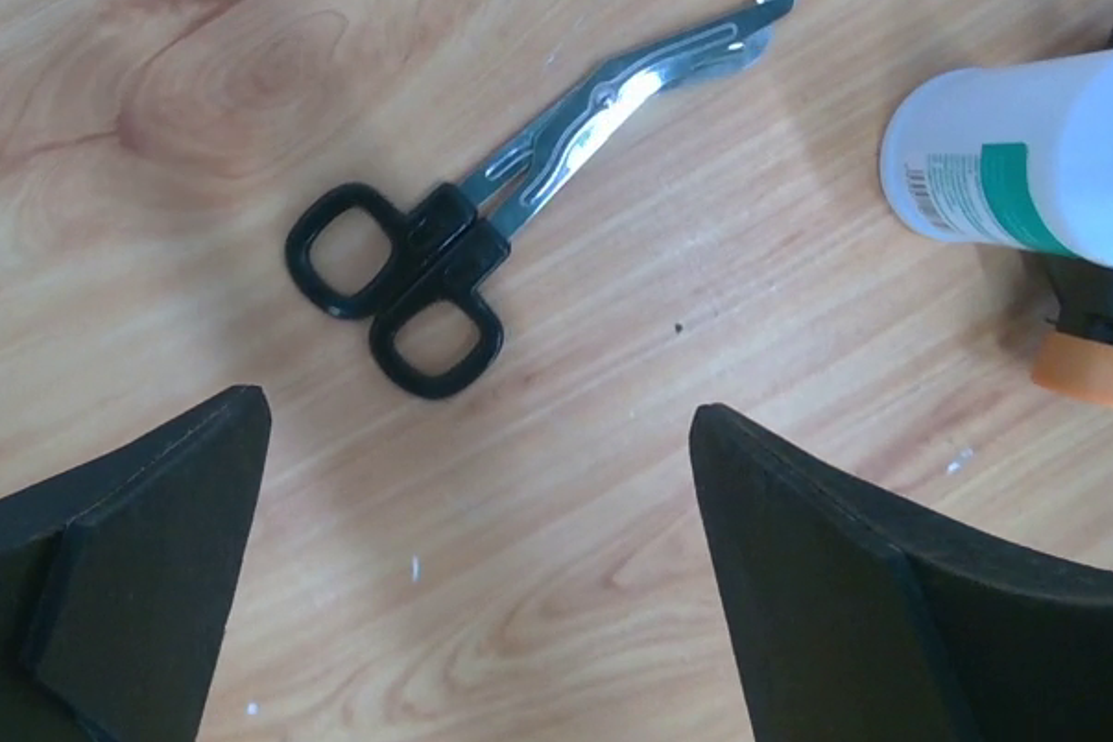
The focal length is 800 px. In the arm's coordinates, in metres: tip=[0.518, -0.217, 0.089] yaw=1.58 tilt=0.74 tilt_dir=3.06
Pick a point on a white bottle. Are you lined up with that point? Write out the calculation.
White bottle: pixel (1065, 154)
Where the gripper would land, going straight down: (457, 345)
Gap right in the image ≈ 0.117 m
Gap up in the image ≈ 0.050 m
Image right, in the arm's axes = (cos(yaw), sin(yaw)) = (cos(1.58), sin(1.58)) = (-0.009, 1.000)
Image up, in the arm's axes = (-sin(yaw), cos(yaw)) = (-1.000, -0.009)
Move = gap right · image right + gap up · image up = 0.117 · (-0.009, 1.000) + 0.050 · (-1.000, -0.009) = (-0.051, 0.117) m
New position = tip + move = (0.518, -0.217) + (-0.051, 0.117) = (0.467, -0.100) m
Distance to move = √((-0.051)² + 0.117²) = 0.128 m
Lined up (within 0.02 m)? 0.128 ≥ 0.02, so no
